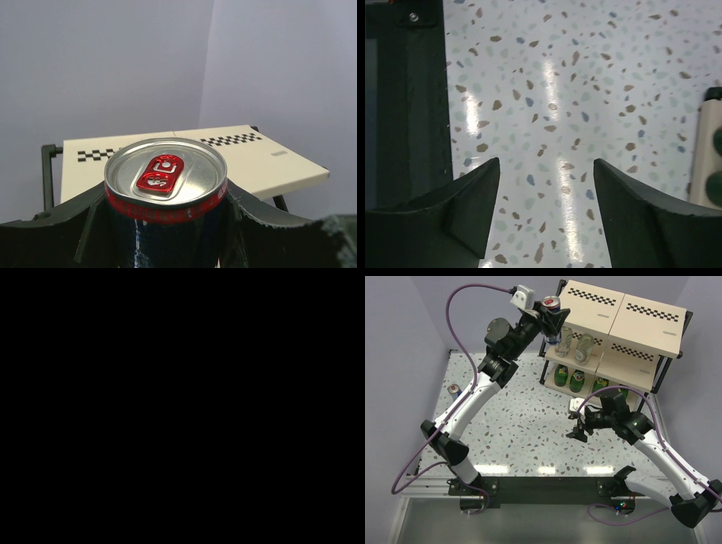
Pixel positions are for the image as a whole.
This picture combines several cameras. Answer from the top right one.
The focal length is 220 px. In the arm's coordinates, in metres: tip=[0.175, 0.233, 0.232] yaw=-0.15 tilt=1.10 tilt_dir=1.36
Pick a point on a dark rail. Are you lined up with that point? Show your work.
Dark rail: at (404, 112)
Going straight down, the gripper lands at: (532, 176)
Error right in the image: about -0.213 m
Error up in the image: about 0.103 m
Image right, in the arm's axes = (cos(yaw), sin(yaw)) = (cos(-0.15), sin(-0.15)) = (0.989, -0.149)
Image up, in the arm's axes = (-sin(yaw), cos(yaw)) = (0.149, 0.989)
Move = error right * image right + error up * image up = -0.213 * (0.989, -0.149) + 0.103 * (0.149, 0.989) = (-0.195, 0.134) m
New position = tip + move = (0.175, 0.233) + (-0.195, 0.134) = (-0.020, 0.367) m
Distance to move = sqrt((-0.195)^2 + 0.134^2) = 0.237 m
Lined up (within 0.02 m)? 0.237 >= 0.02, so no
